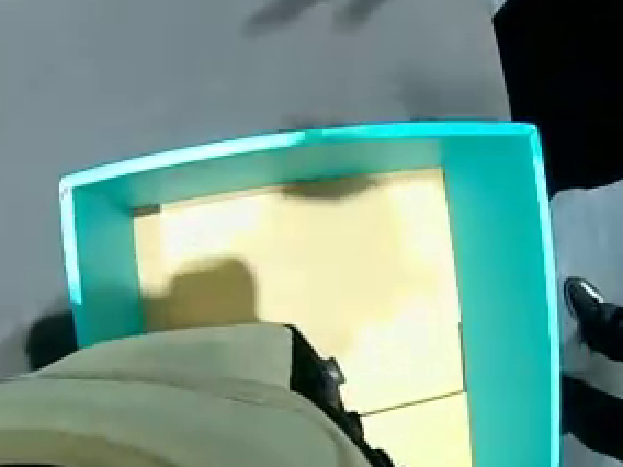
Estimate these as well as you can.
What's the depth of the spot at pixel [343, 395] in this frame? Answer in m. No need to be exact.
About 0.39 meters.
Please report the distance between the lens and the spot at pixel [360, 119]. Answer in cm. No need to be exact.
Maybe 41 centimeters.
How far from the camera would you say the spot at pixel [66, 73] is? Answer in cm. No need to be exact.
It's 38 centimeters away.
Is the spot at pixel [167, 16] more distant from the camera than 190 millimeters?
yep
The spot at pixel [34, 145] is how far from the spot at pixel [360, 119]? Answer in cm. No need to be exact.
Roughly 30 centimeters in a straight line.
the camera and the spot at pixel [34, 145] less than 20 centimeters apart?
nope
